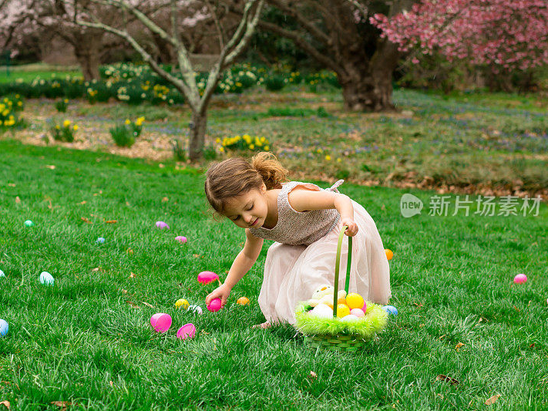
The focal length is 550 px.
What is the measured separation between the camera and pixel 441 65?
20458 mm

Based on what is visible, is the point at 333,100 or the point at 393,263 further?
the point at 333,100

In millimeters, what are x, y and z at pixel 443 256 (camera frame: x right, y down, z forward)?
(1460, 438, 4777)

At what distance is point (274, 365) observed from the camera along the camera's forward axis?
94.4 inches

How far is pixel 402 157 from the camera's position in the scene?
9.57m

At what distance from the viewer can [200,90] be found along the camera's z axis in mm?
16193

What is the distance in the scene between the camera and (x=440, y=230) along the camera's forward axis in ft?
19.0

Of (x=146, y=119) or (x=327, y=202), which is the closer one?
(x=327, y=202)

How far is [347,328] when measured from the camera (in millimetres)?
2396

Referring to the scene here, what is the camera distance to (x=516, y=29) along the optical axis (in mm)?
9358

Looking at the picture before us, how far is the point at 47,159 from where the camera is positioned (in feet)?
29.9

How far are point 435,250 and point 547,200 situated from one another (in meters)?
4.22

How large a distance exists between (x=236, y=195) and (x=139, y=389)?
1032mm

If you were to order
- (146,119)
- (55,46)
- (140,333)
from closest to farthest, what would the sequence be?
(140,333), (146,119), (55,46)

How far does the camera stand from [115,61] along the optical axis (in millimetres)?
32814

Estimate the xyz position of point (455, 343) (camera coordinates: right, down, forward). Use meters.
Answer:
(0.98, 0.74, 2.99)

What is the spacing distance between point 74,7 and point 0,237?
590 centimetres

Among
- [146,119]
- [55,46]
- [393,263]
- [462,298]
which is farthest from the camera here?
[55,46]

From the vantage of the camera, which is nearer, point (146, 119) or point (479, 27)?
point (479, 27)

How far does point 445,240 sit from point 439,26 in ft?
23.2

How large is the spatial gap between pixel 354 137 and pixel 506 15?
3.81m

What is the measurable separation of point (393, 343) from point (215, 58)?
22.4 meters

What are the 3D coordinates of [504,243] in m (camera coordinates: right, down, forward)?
(2.26, 0.37, 5.45)
